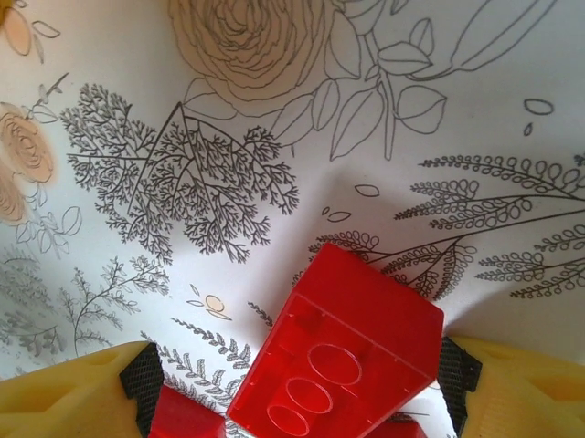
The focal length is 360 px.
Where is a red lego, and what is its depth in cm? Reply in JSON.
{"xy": [346, 350], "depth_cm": 7.5}
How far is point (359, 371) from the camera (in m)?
0.076
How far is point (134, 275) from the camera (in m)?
0.138
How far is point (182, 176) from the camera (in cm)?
10.3
